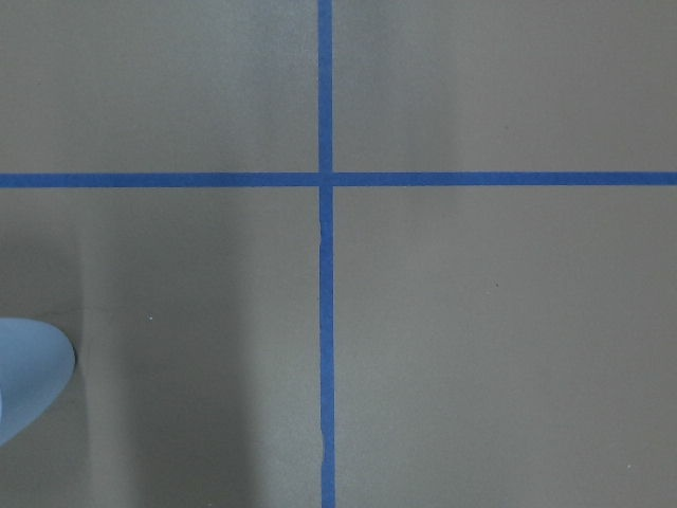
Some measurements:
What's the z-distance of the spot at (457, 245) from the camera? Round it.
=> About 15 in.
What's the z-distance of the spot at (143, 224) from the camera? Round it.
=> About 14 in.
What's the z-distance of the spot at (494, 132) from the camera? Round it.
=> About 15 in.
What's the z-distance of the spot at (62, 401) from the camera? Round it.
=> About 14 in.
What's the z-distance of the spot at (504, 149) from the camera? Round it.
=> About 15 in.
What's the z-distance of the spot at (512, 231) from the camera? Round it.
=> About 15 in.
